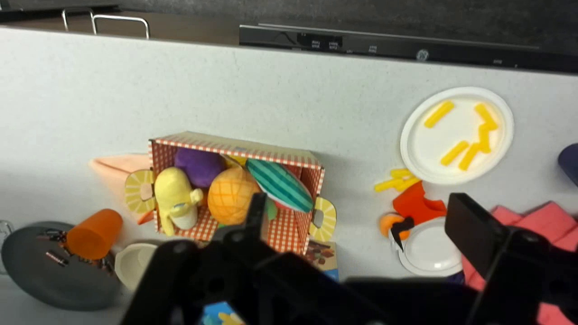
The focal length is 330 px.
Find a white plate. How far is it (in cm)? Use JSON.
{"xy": [428, 142], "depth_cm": 56.5}
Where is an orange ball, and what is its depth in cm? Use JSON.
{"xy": [233, 188], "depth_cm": 49.6}
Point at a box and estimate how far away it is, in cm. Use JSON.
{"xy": [287, 233], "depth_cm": 60.8}
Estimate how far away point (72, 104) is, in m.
0.585
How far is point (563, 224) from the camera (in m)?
0.592
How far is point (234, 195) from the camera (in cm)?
49.4
